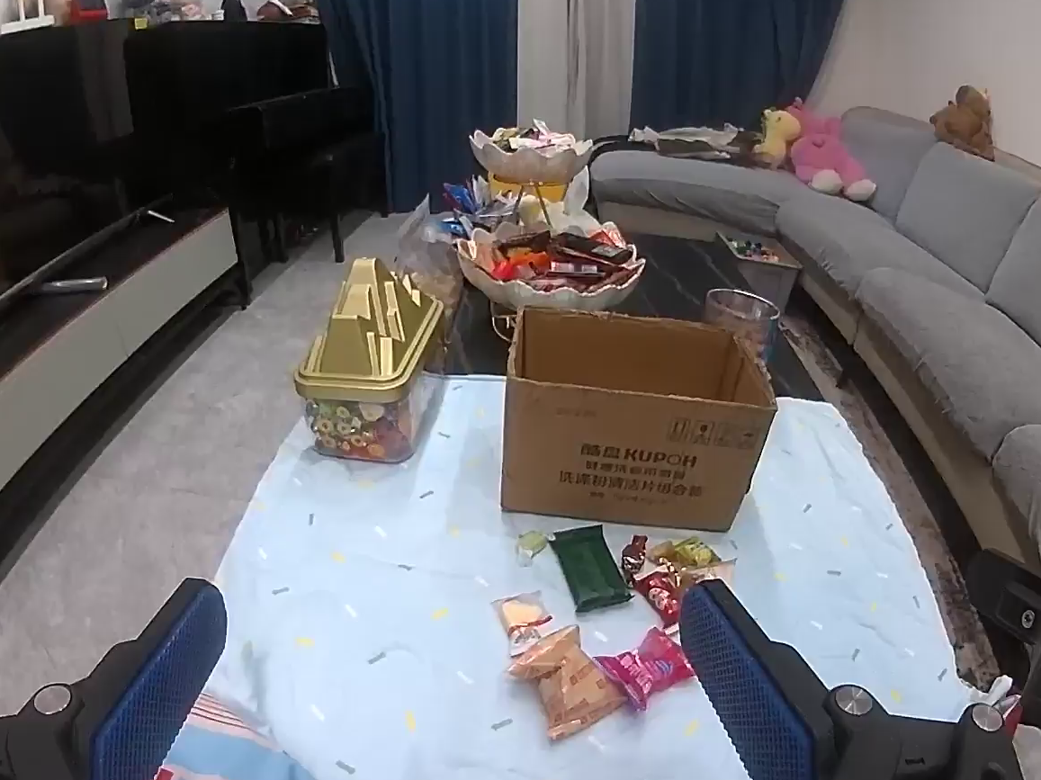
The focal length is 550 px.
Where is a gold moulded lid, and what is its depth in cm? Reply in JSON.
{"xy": [371, 348], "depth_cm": 53.3}
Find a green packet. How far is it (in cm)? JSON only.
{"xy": [591, 571], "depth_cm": 45.6}
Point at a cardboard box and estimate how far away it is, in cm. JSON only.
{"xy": [641, 421], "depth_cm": 43.0}
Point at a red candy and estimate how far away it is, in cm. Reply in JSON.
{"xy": [650, 669], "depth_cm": 35.5}
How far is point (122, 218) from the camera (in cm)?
148.6
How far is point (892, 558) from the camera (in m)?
0.432
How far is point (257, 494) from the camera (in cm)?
55.0
